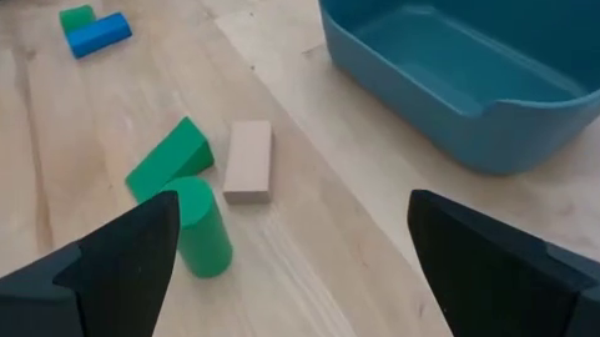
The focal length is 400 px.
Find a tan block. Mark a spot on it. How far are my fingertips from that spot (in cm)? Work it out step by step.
Where the fingertips would meet: at (292, 204), depth: about 10.9 cm
Tan block: at (247, 161), depth: about 26.9 cm
Ahead = object depth - fingertip depth = 26.9 - 10.9 = 16.0 cm
Right of the fingertips: about -1.4 cm
Down from the fingertips: about -0.2 cm
Total distance = sqrt(ahead^2 + right^2 + down^2) = sqrt(16.0^2 + (-1.4)^2 + (-0.2)^2) = 16.1 cm
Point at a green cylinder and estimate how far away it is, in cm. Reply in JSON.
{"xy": [202, 229], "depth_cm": 19.8}
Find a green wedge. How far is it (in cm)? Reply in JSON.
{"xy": [167, 161], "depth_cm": 27.6}
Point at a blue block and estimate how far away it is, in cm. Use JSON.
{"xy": [100, 35], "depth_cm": 38.8}
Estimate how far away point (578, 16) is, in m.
0.269
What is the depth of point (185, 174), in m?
0.275
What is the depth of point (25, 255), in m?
0.258
